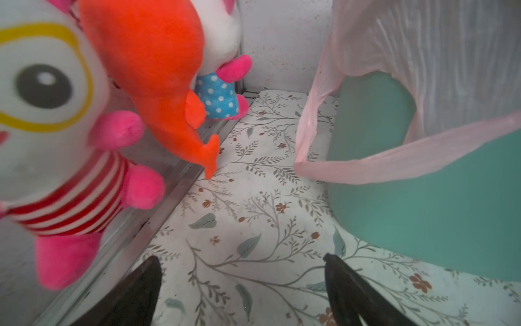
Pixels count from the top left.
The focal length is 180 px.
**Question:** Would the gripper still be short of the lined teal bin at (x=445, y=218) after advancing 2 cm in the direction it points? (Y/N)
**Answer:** Y

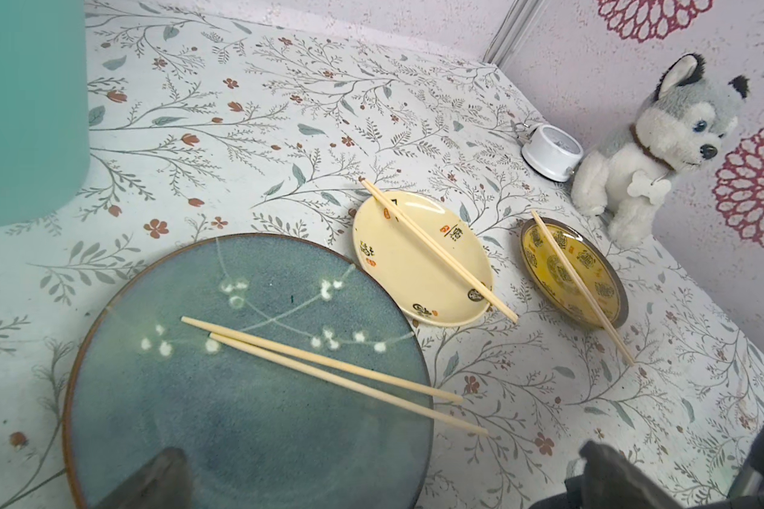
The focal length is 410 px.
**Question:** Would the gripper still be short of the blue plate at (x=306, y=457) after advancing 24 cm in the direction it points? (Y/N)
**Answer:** N

